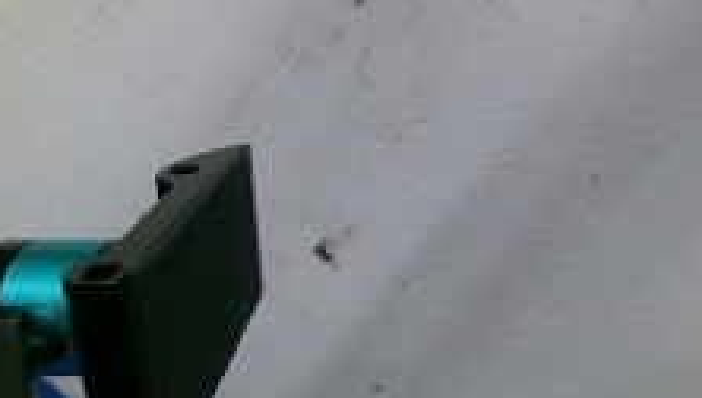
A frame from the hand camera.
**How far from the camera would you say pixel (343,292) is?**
approximately 208 mm

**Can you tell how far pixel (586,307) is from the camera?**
approximately 192 mm

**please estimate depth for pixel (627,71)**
approximately 189 mm

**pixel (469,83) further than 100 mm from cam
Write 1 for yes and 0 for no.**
1

